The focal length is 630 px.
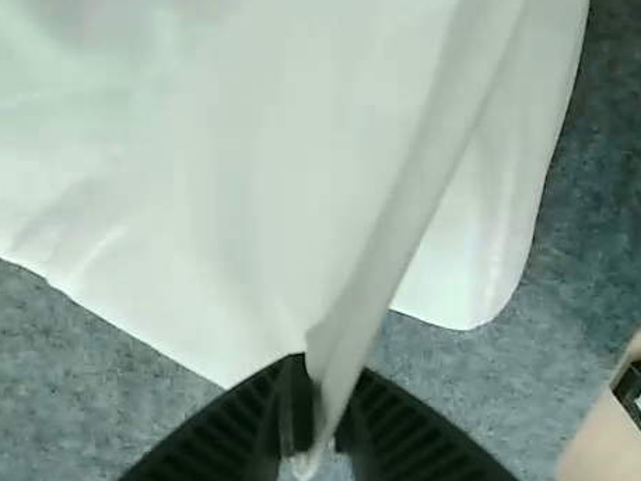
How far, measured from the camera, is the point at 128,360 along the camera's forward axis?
8.22 inches

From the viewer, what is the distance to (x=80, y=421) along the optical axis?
217 millimetres

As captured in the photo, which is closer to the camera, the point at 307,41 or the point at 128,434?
the point at 307,41

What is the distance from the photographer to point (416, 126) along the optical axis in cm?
17.3

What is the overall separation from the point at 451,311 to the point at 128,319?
0.10m

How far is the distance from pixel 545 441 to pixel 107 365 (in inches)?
5.95

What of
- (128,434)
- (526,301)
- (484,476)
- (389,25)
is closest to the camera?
(484,476)

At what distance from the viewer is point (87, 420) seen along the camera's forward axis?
0.713ft

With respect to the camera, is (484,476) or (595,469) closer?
(484,476)

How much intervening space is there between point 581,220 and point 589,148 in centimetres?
2.2

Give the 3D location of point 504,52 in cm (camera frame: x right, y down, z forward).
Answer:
(4.8, -4.9, 16.6)

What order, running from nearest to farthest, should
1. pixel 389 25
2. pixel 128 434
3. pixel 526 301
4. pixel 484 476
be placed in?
pixel 484 476, pixel 389 25, pixel 526 301, pixel 128 434

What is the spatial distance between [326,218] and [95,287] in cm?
7.5

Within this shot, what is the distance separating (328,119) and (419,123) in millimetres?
26

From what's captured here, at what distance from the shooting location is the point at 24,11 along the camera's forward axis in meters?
0.17

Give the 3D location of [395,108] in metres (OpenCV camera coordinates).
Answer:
(0.021, -0.037, 0.176)

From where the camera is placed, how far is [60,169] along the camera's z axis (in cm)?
18.6

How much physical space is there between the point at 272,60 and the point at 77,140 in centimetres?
5.9

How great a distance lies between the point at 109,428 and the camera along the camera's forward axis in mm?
218

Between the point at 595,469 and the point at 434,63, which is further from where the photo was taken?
the point at 595,469

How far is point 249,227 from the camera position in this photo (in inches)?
7.54

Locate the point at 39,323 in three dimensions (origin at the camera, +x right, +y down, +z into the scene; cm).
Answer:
(-8.8, 2.6, 20.4)

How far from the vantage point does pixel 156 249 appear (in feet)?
0.64
